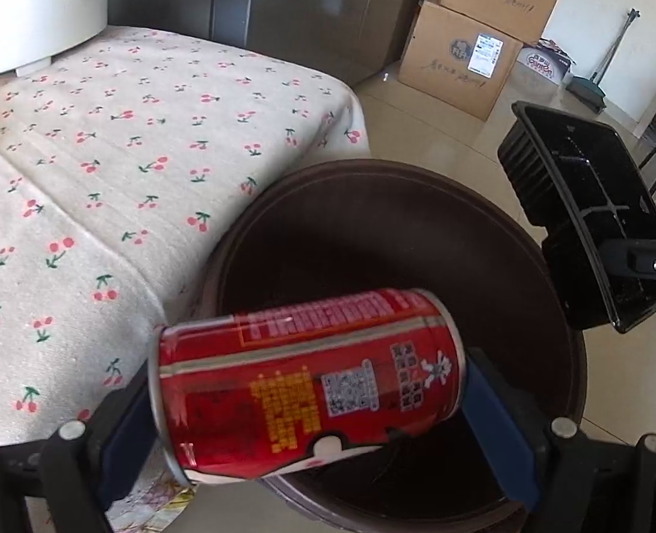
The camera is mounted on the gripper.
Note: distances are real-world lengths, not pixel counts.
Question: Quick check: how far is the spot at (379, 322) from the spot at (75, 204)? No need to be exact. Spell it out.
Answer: one hundred sixty-four millimetres

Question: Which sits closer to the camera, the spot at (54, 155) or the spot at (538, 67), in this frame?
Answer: the spot at (54, 155)

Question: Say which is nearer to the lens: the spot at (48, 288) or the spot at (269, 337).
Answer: the spot at (269, 337)

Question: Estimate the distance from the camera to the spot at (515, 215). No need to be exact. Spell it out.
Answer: seven hundred eighty millimetres

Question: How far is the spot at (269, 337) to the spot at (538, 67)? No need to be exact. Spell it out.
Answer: two thousand four hundred thirty-two millimetres

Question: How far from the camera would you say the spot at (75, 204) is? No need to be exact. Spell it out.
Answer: one hundred fifty-nine millimetres

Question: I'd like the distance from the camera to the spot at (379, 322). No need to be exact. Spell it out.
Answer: one hundred one millimetres

